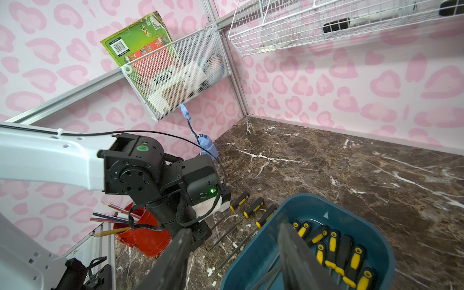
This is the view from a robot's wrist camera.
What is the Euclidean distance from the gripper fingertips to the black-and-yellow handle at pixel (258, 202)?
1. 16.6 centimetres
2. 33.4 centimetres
2
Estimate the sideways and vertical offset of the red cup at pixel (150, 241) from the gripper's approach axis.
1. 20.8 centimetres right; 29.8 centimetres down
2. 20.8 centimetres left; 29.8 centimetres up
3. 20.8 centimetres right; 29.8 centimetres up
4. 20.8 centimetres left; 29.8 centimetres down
4
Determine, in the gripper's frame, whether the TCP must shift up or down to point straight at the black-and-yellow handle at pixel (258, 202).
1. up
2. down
2
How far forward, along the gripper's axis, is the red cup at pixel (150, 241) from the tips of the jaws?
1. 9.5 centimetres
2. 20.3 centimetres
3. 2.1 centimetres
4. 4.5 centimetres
2
